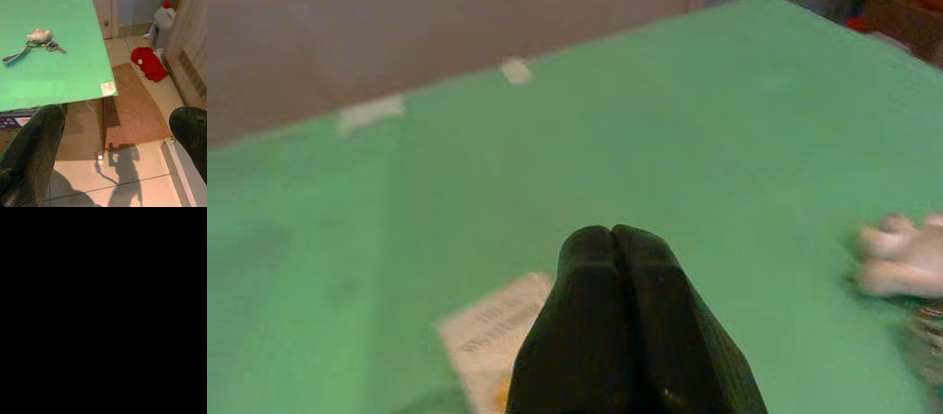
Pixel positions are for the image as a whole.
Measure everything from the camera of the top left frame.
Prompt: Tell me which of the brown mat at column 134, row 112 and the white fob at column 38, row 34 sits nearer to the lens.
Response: the white fob

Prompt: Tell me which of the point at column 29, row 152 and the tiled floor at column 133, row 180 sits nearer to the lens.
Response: the point at column 29, row 152

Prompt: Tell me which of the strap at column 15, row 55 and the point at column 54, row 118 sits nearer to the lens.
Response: the point at column 54, row 118

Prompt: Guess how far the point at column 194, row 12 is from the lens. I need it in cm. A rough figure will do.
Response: 66 centimeters

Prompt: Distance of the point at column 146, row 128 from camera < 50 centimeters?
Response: nope

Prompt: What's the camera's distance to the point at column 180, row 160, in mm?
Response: 672 millimeters

